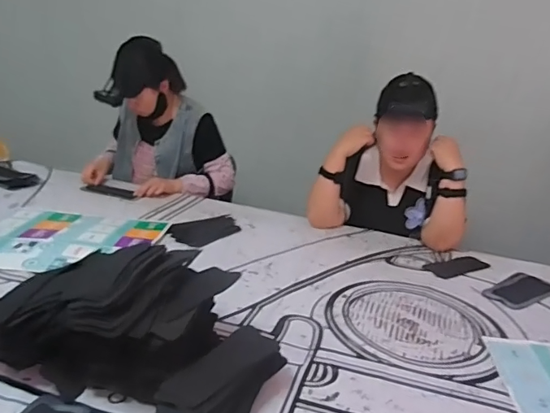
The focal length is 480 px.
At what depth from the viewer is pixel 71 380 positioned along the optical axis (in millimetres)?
745

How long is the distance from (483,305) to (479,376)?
317 mm

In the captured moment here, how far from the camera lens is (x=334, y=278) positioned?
121.7cm

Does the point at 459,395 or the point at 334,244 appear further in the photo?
the point at 334,244

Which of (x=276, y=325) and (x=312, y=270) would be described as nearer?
(x=276, y=325)

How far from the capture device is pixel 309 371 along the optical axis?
0.84 m

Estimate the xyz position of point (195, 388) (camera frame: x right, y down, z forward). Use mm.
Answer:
(-109, 250, 628)

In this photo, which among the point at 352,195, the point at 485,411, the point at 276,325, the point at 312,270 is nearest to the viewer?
the point at 485,411

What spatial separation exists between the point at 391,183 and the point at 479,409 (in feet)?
3.14

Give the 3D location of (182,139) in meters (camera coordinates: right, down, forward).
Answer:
(-0.345, -0.238, 1.837)

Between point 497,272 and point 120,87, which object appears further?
point 120,87

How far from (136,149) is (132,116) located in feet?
0.41

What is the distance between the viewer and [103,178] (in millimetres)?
1843

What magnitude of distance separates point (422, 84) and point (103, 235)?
102.7cm

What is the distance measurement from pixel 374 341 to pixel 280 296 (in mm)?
252

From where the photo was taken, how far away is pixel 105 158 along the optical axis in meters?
1.88

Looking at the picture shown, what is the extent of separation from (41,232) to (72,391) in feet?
2.28

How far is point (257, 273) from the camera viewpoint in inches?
47.06

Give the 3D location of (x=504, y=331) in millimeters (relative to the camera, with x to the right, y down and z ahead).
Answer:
(506, 277, 1035)

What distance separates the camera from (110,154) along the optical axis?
6.412ft

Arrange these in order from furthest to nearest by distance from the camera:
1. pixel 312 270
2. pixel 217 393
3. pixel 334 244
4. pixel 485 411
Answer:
1. pixel 334 244
2. pixel 312 270
3. pixel 485 411
4. pixel 217 393

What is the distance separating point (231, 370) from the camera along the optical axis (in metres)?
0.66

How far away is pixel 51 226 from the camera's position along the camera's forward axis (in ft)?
4.46
